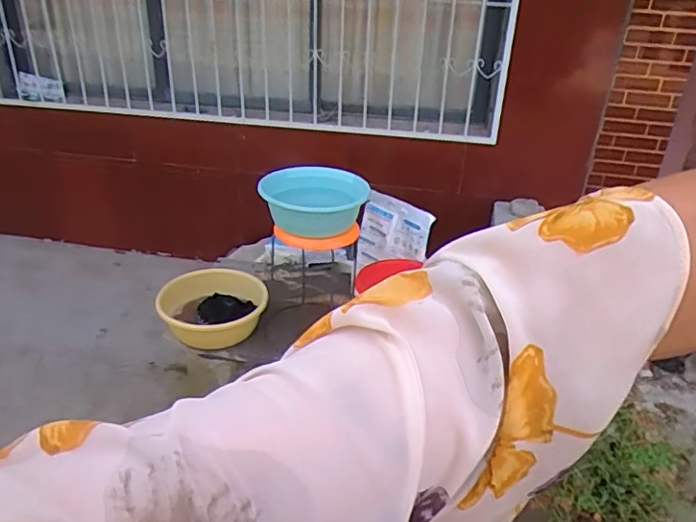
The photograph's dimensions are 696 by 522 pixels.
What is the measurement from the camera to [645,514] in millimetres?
1872

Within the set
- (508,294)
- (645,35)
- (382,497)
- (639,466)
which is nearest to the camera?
(382,497)

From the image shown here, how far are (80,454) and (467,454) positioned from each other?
0.504 ft

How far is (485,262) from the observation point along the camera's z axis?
10.20 inches

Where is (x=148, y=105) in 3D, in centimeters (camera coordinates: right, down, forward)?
(-88.2, -68.9, 243.4)

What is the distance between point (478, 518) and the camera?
0.285 metres

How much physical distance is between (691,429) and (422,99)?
1.868 m

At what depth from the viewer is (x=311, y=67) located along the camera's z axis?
2.472 metres

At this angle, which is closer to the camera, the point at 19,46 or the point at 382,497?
the point at 382,497

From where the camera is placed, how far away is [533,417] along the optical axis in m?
0.245

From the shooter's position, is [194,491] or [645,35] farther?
[645,35]

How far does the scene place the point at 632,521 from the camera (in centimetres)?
185.3

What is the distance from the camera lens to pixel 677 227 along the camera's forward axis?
0.226 metres

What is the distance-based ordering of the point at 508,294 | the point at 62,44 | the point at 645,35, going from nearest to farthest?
the point at 508,294
the point at 645,35
the point at 62,44

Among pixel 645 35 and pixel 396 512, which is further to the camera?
pixel 645 35

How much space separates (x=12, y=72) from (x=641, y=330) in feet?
9.210

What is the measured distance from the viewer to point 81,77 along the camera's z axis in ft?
8.087

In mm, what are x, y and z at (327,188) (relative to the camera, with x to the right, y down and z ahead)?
(-67, -240, 1822)

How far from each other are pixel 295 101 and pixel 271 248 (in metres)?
0.694

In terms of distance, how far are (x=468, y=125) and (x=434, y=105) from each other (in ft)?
0.642

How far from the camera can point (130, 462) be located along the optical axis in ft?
0.652

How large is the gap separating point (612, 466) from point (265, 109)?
79.87 inches

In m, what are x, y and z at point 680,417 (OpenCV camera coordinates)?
(1.390, 0.657, 2.308)
